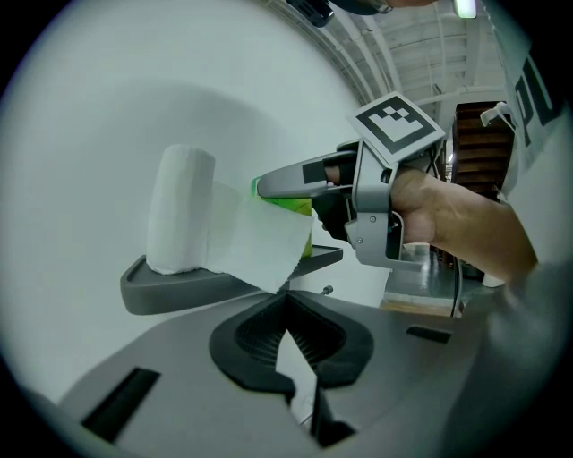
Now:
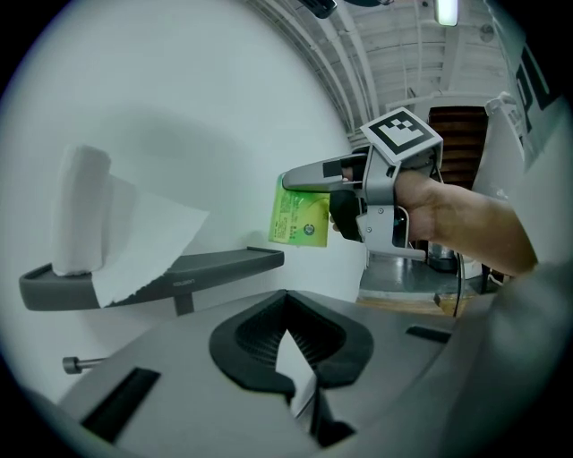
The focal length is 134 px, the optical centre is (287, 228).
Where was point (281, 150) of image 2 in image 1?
hidden
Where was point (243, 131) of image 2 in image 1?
[299, 141]
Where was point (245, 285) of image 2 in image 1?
[301, 277]
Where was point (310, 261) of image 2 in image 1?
[347, 259]
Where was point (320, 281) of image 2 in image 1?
[353, 278]
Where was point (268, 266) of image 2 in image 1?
[335, 259]
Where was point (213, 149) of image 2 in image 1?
[279, 159]
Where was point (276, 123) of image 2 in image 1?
[320, 132]
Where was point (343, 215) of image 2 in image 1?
moved
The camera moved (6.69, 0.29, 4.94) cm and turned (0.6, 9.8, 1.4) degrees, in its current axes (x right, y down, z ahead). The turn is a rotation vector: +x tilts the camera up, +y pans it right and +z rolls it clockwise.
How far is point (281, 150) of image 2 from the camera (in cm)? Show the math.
In image 1: hidden, so can't triangulate
Depth by eye ≈ 35.8 cm
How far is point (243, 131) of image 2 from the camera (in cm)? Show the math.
In image 1: (299, 141)
Lens distortion: too large to triangulate
Depth by eye ≈ 25.0 cm
